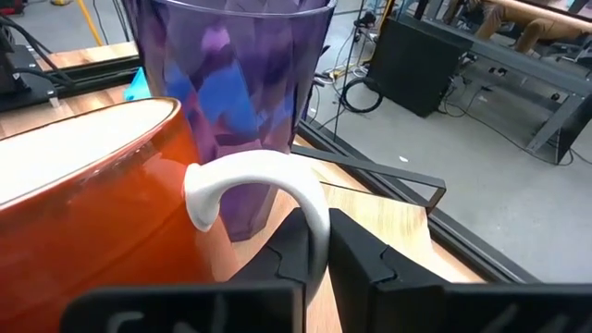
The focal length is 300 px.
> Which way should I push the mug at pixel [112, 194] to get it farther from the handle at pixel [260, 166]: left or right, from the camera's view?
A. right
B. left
B. left
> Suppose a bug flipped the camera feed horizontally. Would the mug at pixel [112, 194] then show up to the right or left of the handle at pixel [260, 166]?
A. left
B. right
B. right
